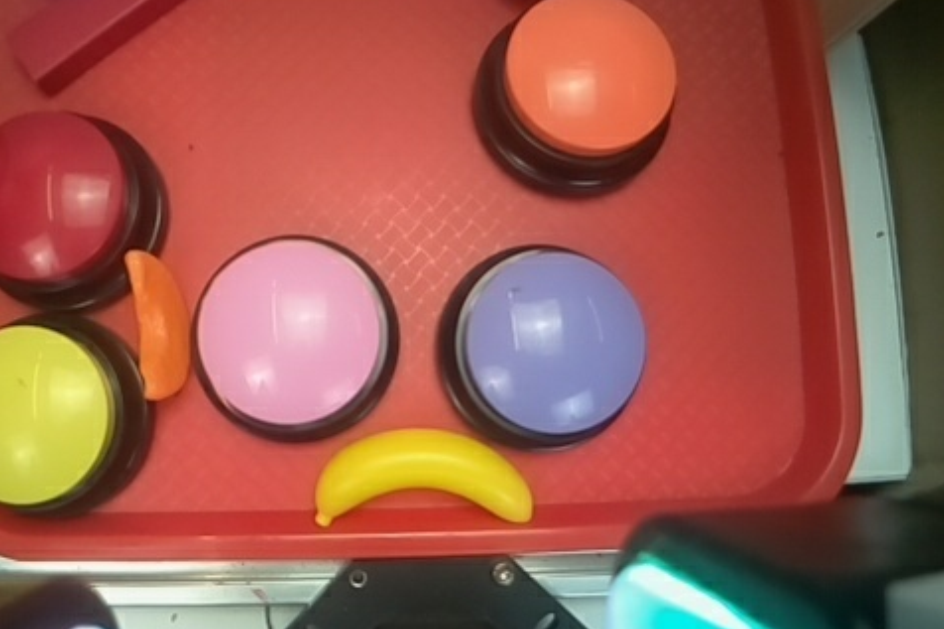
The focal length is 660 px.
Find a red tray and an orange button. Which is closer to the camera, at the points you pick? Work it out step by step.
Red tray: at (294, 102), depth ≈ 29.7 cm
Orange button: at (590, 68), depth ≈ 26.1 cm
Comparison: 26.1 < 29.7
Answer: orange button
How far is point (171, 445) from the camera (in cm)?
28.4
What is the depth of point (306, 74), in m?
0.298
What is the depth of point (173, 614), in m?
0.281
